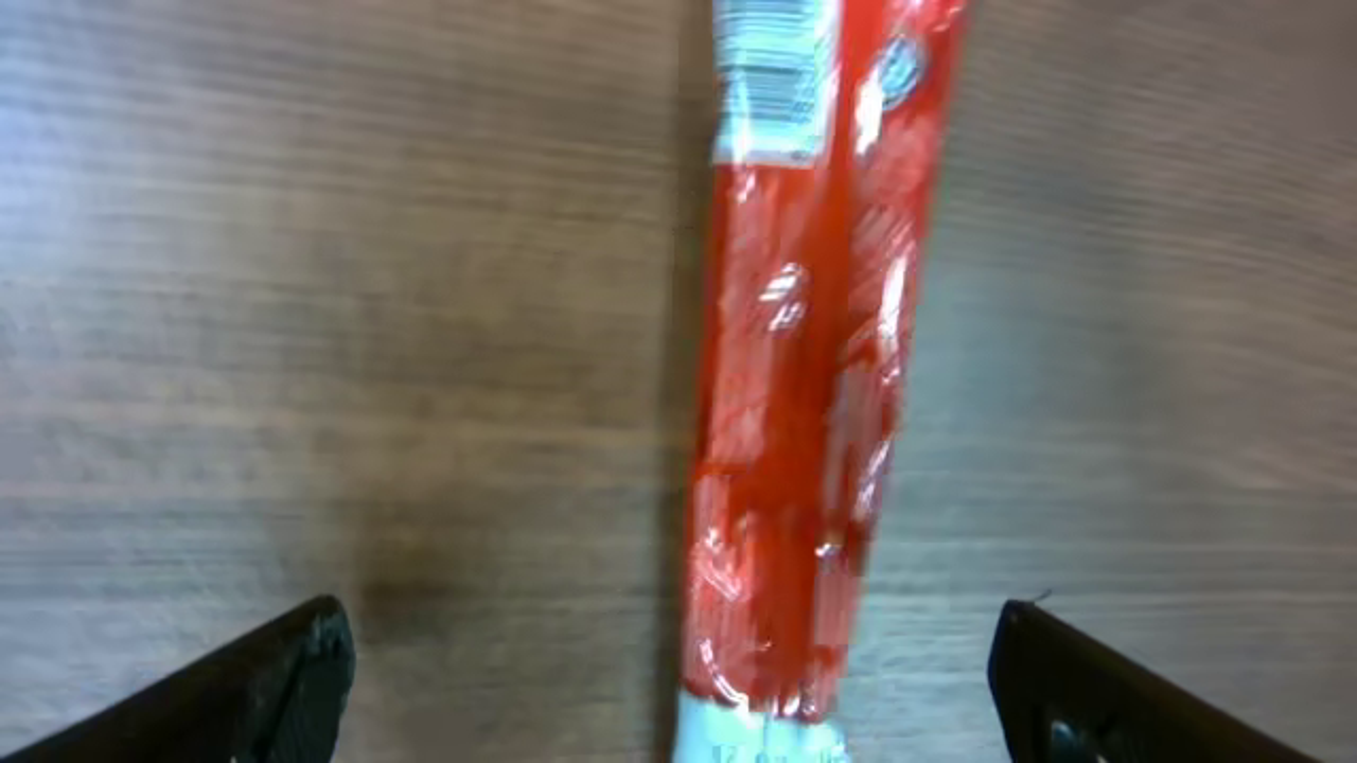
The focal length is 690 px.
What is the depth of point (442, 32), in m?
0.089
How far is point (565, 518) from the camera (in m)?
0.109
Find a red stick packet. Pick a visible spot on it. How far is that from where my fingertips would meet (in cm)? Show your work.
Where the fingertips would meet: pixel (670, 632), depth ≈ 9.5 cm
Red stick packet: pixel (836, 66), depth ≈ 9.3 cm
Forward = object depth − fingertip depth = 9.3 − 9.5 = -0.2 cm
Right of the fingertips ≈ 2.2 cm
Down from the fingertips ≈ -7.7 cm
Straight-line distance = √(forward² + right² + down²) = √((-0.2)² + 2.2² + (-7.7)²) = 8.0 cm
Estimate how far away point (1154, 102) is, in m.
0.119
